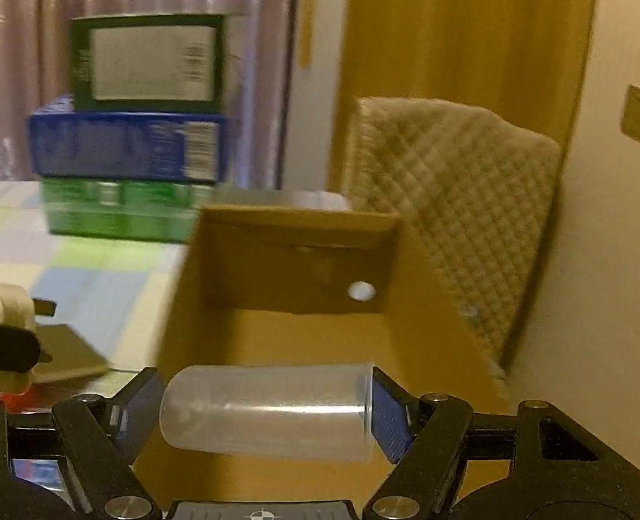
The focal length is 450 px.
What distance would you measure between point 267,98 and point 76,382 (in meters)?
1.334

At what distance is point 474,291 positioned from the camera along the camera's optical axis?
873 millimetres

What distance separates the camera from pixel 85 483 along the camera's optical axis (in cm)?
5.8

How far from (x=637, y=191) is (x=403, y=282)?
0.532m

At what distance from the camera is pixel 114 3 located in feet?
4.155

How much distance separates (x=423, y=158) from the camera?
2.496 feet

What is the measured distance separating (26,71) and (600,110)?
1737 millimetres

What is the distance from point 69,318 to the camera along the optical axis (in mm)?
456

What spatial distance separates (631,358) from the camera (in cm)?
65.2

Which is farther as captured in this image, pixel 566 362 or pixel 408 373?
pixel 566 362

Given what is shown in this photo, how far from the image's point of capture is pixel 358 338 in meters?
0.496

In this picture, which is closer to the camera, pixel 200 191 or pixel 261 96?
pixel 200 191

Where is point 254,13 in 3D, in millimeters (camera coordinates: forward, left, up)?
(1388, 199, 841)

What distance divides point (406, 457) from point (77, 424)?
0.203ft

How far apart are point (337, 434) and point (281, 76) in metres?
1.517

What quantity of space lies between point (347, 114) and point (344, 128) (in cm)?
2.6

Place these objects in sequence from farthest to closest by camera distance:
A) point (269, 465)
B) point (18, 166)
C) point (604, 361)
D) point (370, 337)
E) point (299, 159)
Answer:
point (18, 166)
point (299, 159)
point (604, 361)
point (370, 337)
point (269, 465)

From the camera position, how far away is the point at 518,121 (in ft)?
2.643

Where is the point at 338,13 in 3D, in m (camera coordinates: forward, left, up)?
(0.731, -0.043, 0.436)

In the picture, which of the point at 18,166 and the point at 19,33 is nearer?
the point at 19,33

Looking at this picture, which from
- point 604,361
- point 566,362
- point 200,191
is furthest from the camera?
point 566,362

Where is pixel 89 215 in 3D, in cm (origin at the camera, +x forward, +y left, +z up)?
(58.3, 32.1, 6.5)

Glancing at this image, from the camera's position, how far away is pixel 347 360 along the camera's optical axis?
464mm
